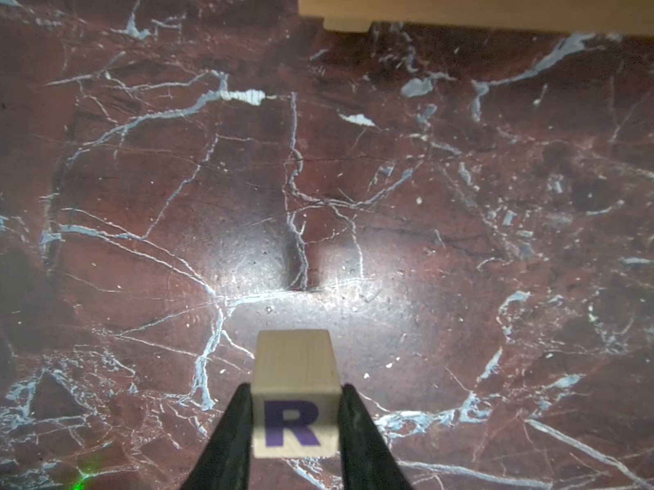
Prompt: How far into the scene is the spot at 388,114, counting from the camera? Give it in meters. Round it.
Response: 0.13 m.

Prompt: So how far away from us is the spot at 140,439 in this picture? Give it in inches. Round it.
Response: 7 in.

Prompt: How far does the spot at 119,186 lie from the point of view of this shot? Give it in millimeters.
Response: 133 mm.

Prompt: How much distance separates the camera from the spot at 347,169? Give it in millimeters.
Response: 136 mm.

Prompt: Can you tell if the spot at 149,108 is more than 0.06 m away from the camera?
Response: Yes.

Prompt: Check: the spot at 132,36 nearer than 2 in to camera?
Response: No.

